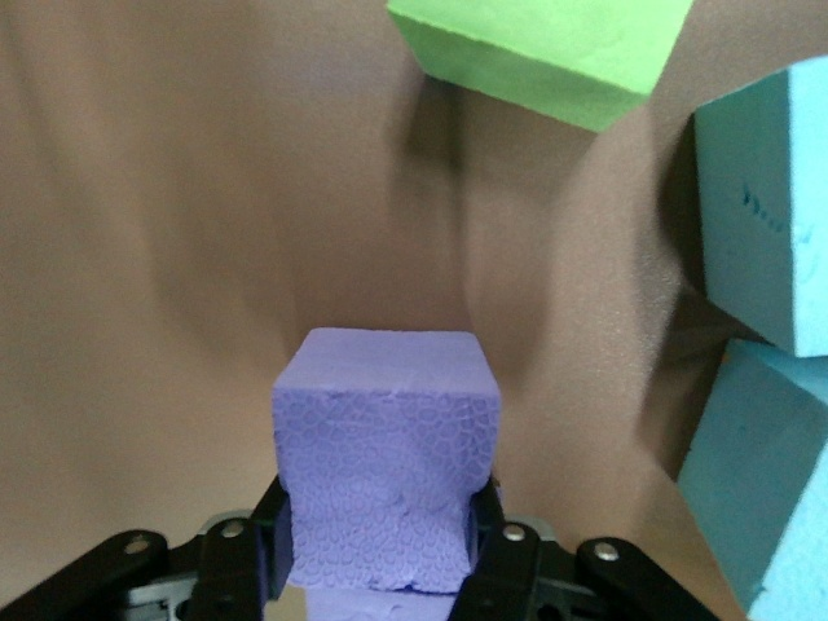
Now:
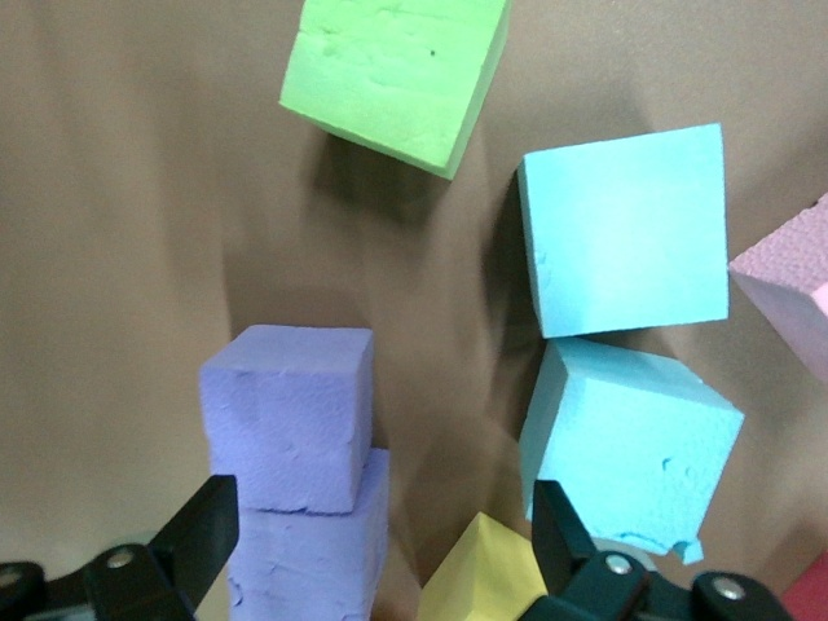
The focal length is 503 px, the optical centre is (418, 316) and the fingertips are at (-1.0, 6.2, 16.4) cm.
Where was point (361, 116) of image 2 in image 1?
[517, 20]
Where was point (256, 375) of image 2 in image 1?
[356, 397]
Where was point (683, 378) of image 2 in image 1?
out of view
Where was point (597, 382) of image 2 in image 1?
out of view
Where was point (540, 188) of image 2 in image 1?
[815, 118]
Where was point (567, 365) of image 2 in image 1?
[822, 400]
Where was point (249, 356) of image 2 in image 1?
[334, 370]
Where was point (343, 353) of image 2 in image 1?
[463, 366]
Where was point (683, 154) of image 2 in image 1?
out of view
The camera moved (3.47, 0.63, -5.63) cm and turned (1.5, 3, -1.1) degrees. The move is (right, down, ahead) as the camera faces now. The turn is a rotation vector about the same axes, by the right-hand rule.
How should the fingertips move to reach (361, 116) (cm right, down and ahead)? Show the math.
In image 1: (517, 20)
Lens distortion: small
With the camera's turn undone = (517, 20) rotated by (-1.5, -3, 1.1) degrees = (494, 42)
Parallax in x = 494 − 361 = 133 px
Pixels from centre = 494 − 418 = 76 px
Depth = (focal length × move right − pixels from centre × move ahead) ÷ parallax = (503 × 3.47 − 76 × (-5.63)) ÷ 133 = (1745.41 − (-427.88)) ÷ 133 = 2173.29 ÷ 133 = 16.3 cm
Right of the camera = (x − centre x) × depth ÷ focal length = (361 − 418) × 16.3 ÷ 503 = -1.8 cm
Down from the camera = (y − centre y) × depth ÷ focal length = (116 − 316) × 16.3 ÷ 503 = -6.5 cm
From the fingertips = (right, down, depth) − fingertips = (-1.8, -6.5, 16.3) − (-1.0, 6.2, 16.4) = (-0.8, -12.7, -0.1) cm
If I closed now, would that point be between the fingertips? no
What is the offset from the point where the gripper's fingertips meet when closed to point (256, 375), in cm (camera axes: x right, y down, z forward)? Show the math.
In image 1: (356, 397)
Lens distortion: small
With the camera's turn undone = (356, 397) rotated by (-1.5, -3, 1.1) degrees = (327, 410)
Parallax in x = 327 − 256 = 71 px
Pixels from centre = 327 − 418 = -91 px
Depth = (focal length × move right − pixels from centre × move ahead) ÷ parallax = (503 × 3.47 − (-91) × (-5.63)) ÷ 71 = (1745.41 − 512.33) ÷ 71 = 1233.08 ÷ 71 = 17.4 cm
Right of the camera = (x − centre x) × depth ÷ focal length = (256 − 418) × 17.4 ÷ 503 = -5.6 cm
Down from the camera = (y − centre y) × depth ÷ focal length = (375 − 316) × 17.4 ÷ 503 = 2.0 cm
From the fingertips = (right, down, depth) − fingertips = (-5.6, 2.0, 17.4) − (-1.0, 6.2, 16.4) = (-4.6, -4.2, 1.0) cm
If I closed now, would that point be between the fingertips? no
